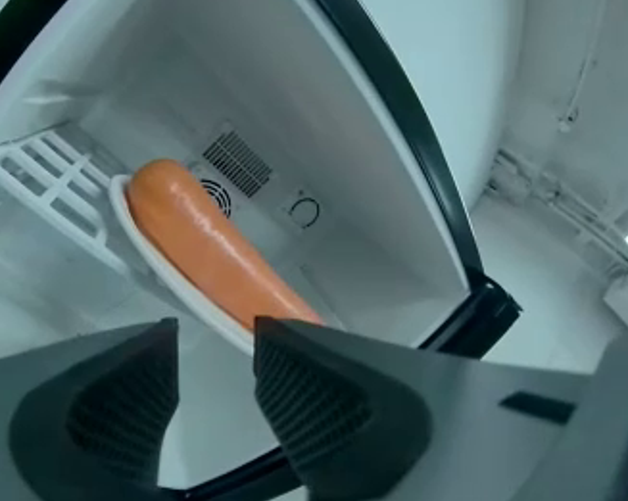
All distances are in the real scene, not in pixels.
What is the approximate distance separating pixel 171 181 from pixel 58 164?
7.8 centimetres

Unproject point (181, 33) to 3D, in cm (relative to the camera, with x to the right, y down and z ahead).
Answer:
(-12.4, -22.3, 22.1)

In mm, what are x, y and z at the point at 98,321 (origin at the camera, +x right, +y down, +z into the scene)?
(-308, 126, 363)

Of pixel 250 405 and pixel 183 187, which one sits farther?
pixel 250 405

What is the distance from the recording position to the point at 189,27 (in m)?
0.20

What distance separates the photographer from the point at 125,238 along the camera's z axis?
5.60 inches

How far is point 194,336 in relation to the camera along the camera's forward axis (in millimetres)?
456

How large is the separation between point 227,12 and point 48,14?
0.12 meters

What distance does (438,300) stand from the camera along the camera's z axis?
32.6 centimetres

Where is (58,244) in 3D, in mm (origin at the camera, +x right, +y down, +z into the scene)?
(-318, 11, 280)

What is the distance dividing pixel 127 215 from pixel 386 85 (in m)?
0.16

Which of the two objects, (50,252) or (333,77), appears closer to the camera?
(333,77)

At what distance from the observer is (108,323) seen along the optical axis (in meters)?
0.37

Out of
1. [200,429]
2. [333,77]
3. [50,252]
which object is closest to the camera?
[333,77]

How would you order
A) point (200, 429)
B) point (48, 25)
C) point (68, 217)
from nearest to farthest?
point (48, 25)
point (68, 217)
point (200, 429)

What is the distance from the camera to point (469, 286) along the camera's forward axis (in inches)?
12.36

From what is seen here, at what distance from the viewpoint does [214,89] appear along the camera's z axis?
28.1cm

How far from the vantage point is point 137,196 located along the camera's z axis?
0.14 meters

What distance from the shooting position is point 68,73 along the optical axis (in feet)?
0.31

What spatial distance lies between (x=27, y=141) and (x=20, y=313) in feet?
0.94

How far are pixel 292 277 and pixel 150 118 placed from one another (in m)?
0.30

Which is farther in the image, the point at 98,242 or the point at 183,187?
the point at 183,187

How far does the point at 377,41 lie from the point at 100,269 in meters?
0.40
